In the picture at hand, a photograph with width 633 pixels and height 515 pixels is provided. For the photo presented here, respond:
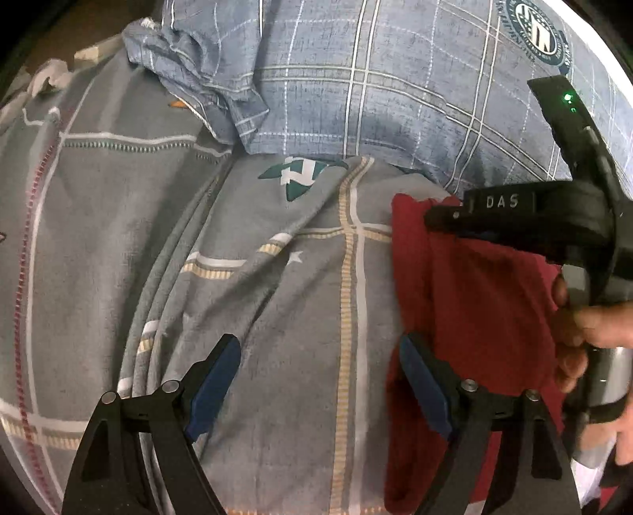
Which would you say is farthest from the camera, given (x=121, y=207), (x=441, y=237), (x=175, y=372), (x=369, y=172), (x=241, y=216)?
(x=369, y=172)

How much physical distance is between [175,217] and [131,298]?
74mm

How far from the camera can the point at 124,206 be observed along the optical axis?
0.432 ft

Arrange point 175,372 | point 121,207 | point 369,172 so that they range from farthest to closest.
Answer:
point 369,172 → point 121,207 → point 175,372

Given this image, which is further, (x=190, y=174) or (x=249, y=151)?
(x=249, y=151)

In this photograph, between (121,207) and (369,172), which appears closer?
(121,207)

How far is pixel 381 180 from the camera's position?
0.23 m

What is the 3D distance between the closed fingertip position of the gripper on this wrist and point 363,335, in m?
0.03

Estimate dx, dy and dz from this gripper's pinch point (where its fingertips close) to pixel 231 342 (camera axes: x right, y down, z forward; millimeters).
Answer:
(-36, -4, -31)

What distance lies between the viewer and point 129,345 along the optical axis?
0.365ft

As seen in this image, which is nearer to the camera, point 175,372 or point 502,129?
point 175,372

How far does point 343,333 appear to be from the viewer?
0.15 meters

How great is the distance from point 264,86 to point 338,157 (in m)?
0.12

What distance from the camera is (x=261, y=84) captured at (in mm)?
217

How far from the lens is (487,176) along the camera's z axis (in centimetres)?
24.6

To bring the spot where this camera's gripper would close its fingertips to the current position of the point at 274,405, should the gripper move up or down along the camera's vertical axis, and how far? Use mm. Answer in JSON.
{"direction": "down", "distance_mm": 37}

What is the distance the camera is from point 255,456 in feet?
0.33

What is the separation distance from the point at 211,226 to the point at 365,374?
156 millimetres

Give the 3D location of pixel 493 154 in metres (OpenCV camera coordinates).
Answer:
(0.217, -0.141, 0.224)

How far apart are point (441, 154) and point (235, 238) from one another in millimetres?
241

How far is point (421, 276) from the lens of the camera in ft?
0.52

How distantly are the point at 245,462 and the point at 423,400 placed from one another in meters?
0.09

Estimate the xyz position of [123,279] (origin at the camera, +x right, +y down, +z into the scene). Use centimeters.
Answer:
(-12.3, 0.6, 12.3)

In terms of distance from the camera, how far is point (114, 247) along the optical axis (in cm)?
12.2

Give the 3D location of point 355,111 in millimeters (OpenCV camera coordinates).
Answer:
(41, -169, 228)

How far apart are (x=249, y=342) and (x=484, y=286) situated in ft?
0.52

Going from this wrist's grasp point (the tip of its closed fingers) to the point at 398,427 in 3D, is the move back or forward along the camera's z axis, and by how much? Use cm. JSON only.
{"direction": "back", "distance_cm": 2.0}
